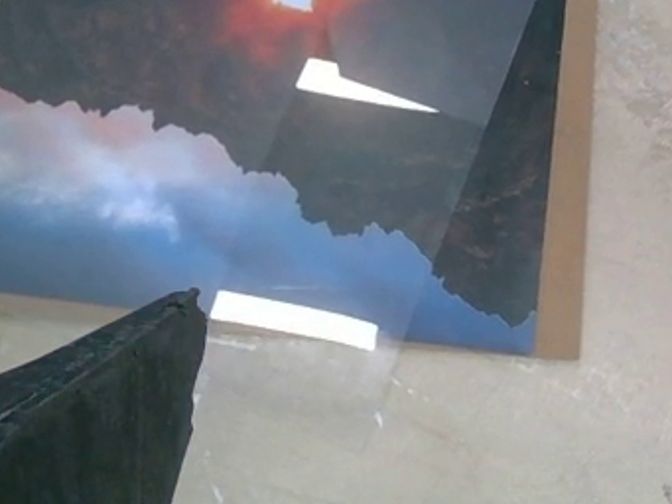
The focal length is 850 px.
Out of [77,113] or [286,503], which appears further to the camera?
[77,113]

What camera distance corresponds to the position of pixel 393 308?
1.409 feet

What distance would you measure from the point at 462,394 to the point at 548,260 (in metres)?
0.08

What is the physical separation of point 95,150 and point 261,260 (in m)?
0.10

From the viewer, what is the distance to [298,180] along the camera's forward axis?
44.4 cm

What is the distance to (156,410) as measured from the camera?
13.7cm

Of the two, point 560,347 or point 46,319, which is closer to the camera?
point 560,347

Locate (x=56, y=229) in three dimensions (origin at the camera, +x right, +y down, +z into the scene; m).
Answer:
(-0.135, -0.013, 0.457)

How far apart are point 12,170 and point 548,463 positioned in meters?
0.31

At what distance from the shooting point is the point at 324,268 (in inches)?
17.17

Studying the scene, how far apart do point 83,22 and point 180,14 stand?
1.97 inches

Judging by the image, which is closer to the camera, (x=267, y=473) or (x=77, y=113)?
(x=267, y=473)

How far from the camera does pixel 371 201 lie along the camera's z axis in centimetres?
43.8

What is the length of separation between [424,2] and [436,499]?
25.7cm

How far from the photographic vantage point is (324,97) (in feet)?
1.48

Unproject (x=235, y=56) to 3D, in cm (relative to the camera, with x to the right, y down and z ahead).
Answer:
(-5.1, -10.4, 45.9)

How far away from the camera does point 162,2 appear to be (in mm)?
469

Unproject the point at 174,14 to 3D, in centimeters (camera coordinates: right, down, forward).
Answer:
(-8.4, -12.7, 46.7)

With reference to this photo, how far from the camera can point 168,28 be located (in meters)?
0.47

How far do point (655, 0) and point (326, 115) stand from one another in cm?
19.3

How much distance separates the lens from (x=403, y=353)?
428 millimetres
